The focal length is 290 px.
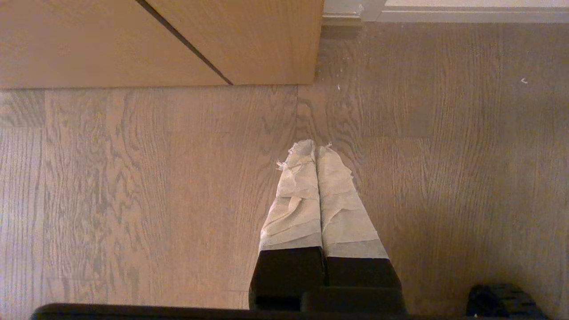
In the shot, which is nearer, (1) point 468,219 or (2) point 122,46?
(2) point 122,46

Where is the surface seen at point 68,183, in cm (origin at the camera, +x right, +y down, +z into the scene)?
(-47.2, 4.4, 62.3)

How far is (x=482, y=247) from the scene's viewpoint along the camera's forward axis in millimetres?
579

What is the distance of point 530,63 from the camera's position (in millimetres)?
560

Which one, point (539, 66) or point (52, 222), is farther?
point (52, 222)

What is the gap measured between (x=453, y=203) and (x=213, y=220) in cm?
49.3

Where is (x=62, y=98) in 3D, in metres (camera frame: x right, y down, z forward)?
(-0.476, -0.140, 0.611)

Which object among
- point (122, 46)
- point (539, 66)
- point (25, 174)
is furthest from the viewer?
point (25, 174)

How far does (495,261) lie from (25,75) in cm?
94.8

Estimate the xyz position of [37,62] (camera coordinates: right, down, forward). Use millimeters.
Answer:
(-364, -149, 421)

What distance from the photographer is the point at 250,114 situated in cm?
59.2

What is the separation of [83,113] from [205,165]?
287 millimetres

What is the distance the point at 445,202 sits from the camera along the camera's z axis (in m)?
0.579

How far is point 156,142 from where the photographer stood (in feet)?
1.987

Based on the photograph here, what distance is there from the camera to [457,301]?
23.04 inches

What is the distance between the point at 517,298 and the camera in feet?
1.599

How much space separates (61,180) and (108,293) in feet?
0.879

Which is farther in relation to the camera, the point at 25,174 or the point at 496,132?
the point at 25,174

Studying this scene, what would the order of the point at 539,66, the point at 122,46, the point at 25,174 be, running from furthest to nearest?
the point at 25,174, the point at 539,66, the point at 122,46

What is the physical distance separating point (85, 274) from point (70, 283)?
4.3 cm

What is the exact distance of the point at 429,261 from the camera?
58.6 cm

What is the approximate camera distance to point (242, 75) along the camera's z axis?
1.657 feet

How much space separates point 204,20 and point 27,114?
1.913 ft
